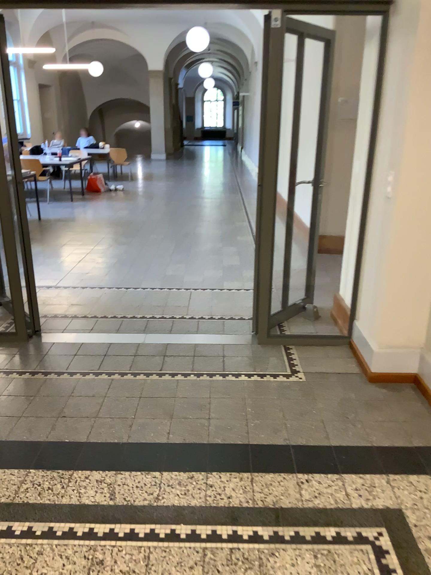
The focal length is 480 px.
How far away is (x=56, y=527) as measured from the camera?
185 centimetres

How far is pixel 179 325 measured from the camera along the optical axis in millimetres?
3670

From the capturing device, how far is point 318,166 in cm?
356

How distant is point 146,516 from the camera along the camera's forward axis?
6.27 feet

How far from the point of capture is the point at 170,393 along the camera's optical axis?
279 centimetres

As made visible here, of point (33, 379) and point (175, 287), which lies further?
point (175, 287)

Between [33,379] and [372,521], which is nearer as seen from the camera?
[372,521]

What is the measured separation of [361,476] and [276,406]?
629 mm

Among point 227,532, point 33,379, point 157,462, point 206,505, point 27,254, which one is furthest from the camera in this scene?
point 27,254

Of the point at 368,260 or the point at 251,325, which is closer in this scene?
the point at 368,260

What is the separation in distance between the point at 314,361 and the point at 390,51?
1.88 meters

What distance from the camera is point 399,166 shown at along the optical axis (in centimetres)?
256

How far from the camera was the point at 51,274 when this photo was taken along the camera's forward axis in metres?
4.70

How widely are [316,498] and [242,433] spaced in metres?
0.52

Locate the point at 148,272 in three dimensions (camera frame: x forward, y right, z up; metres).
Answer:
(4.82, -0.67, 0.09)

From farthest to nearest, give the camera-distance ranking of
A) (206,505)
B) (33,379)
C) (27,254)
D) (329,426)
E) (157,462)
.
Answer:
1. (27,254)
2. (33,379)
3. (329,426)
4. (157,462)
5. (206,505)

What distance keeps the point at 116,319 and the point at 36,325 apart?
614 millimetres

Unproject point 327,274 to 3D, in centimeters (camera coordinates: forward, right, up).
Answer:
(500, 118, 7)

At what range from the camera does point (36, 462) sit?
2.19 metres

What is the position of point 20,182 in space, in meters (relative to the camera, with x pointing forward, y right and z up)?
(3.19, -1.30, 0.66)

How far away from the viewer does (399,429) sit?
2.46 meters

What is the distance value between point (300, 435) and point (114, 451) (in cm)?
92

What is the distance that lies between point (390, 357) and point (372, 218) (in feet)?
2.83
